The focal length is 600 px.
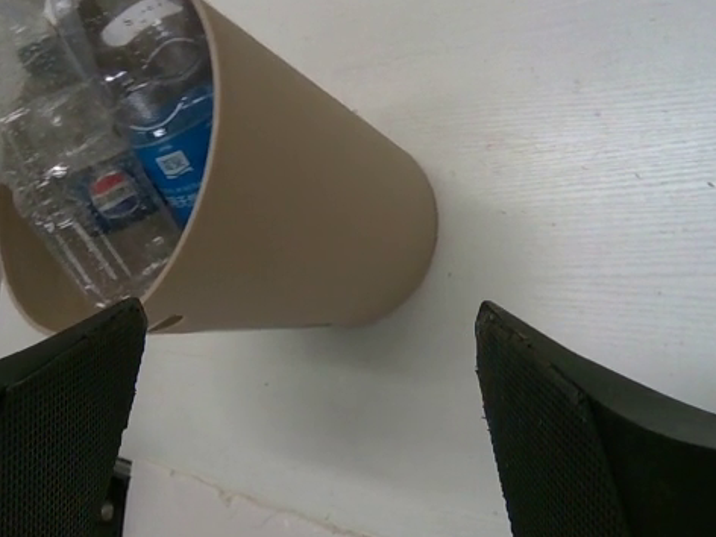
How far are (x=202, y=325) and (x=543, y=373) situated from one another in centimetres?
23.8

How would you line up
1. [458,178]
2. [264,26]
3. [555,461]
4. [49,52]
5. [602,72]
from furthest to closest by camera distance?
[264,26] > [458,178] > [602,72] > [49,52] > [555,461]

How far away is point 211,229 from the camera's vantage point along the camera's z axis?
0.842ft

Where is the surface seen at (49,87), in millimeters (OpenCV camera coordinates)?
(-143, -84, 265)

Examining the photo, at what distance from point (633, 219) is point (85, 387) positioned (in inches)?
14.12

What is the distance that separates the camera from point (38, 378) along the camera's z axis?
9.6 centimetres

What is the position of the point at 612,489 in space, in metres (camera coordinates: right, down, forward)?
(0.032, 0.028, 0.077)

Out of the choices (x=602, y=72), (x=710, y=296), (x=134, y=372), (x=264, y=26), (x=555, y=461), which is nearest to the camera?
(x=555, y=461)

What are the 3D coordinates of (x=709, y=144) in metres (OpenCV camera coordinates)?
(0.214, -0.076, 0.365)

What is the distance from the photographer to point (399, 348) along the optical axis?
0.463 meters

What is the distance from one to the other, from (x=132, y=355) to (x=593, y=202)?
34.0 centimetres

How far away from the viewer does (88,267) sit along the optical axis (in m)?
0.288

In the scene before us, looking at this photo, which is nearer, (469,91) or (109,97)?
(109,97)

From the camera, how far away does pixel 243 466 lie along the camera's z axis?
0.532 metres

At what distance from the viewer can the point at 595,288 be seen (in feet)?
1.286

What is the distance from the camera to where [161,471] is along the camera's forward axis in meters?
0.582

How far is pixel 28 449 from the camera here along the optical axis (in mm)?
93

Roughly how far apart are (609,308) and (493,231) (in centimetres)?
9.5

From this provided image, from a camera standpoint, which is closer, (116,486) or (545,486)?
(545,486)

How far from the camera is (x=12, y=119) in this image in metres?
0.260

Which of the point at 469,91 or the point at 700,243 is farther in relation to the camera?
the point at 469,91

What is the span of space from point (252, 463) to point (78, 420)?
1.450ft

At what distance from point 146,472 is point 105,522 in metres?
0.085
